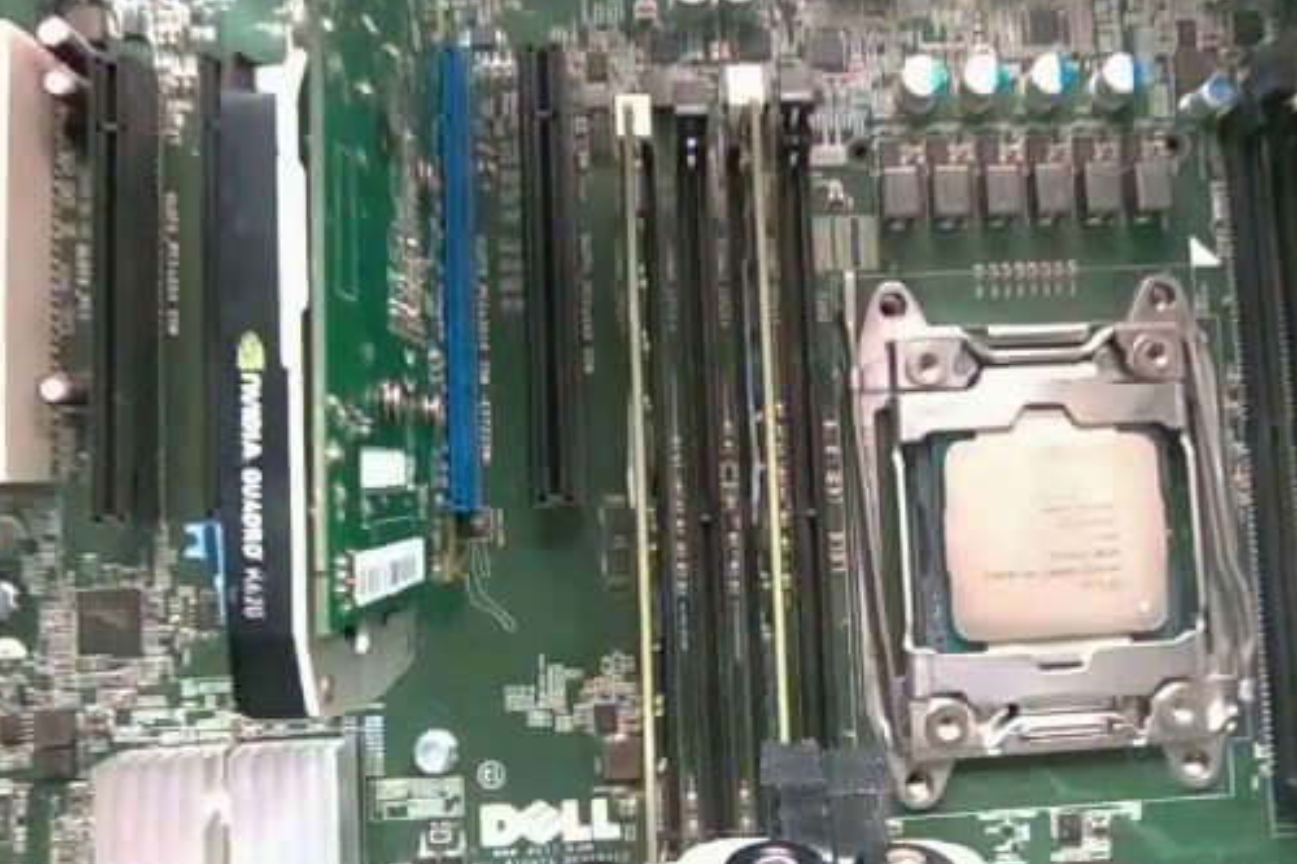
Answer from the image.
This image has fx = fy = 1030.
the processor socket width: 44 millimetres.
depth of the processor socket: 199 millimetres.
